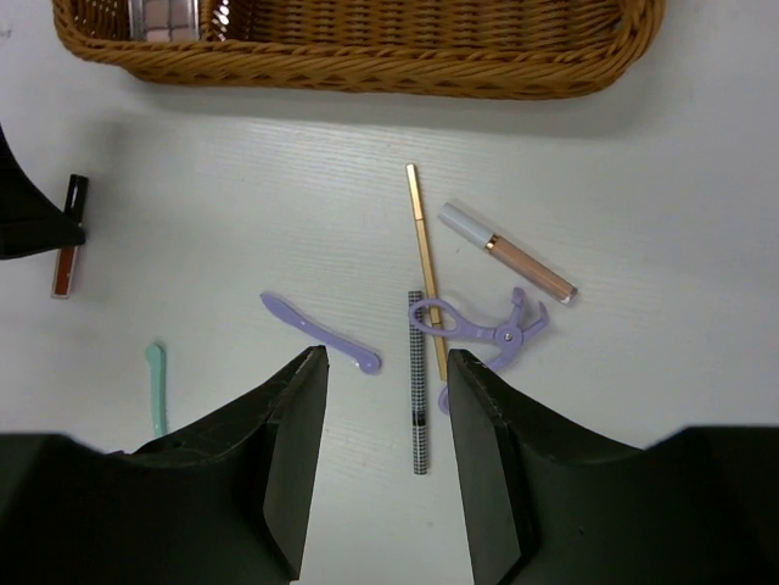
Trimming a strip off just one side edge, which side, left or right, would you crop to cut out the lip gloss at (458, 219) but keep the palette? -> Right.
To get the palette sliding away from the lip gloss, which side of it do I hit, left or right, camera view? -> Right.
